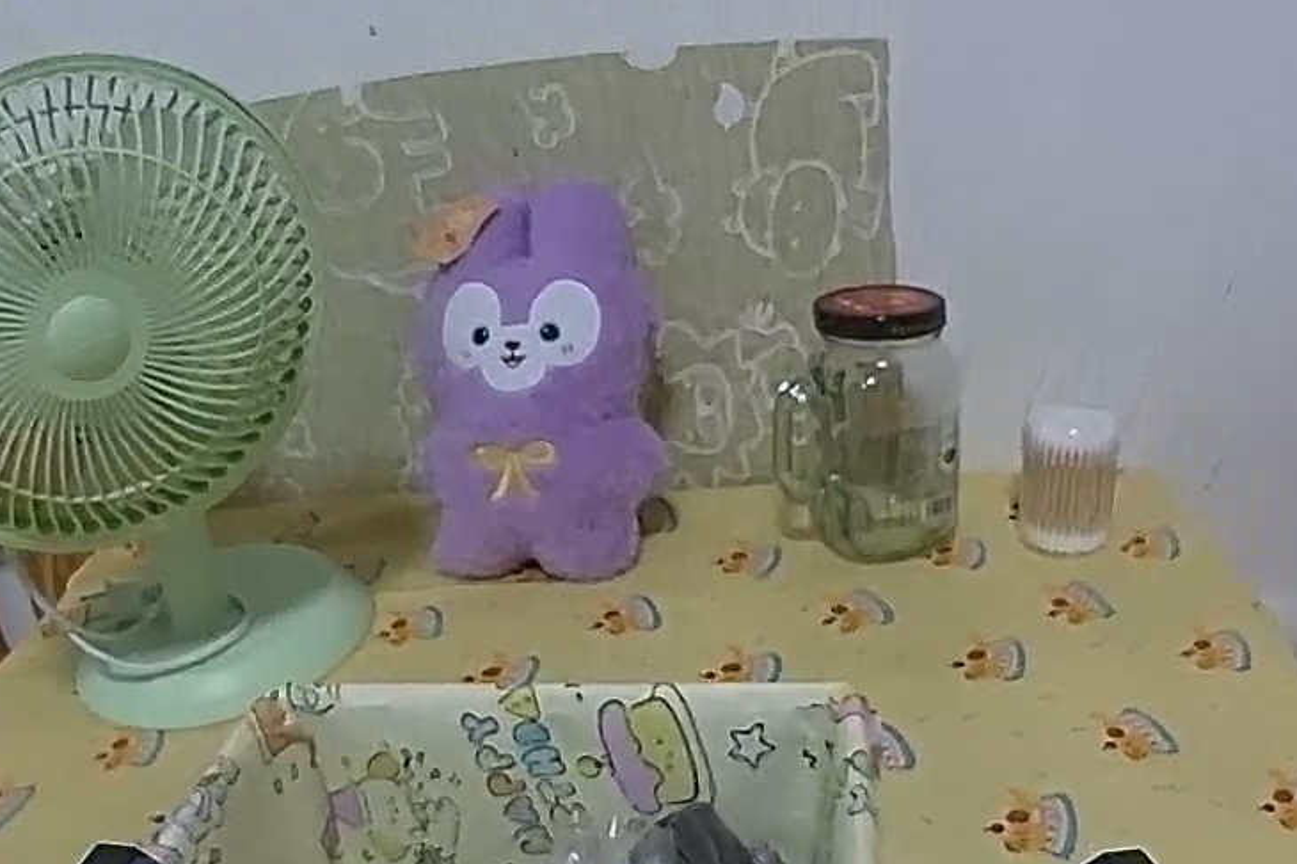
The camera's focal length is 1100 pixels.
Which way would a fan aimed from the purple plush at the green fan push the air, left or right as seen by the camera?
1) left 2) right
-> 1
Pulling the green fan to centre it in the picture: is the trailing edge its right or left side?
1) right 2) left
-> 2
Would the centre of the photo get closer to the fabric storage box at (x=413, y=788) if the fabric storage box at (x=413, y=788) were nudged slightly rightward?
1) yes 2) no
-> 1
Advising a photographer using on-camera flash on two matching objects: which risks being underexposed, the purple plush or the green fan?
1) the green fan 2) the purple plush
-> 2
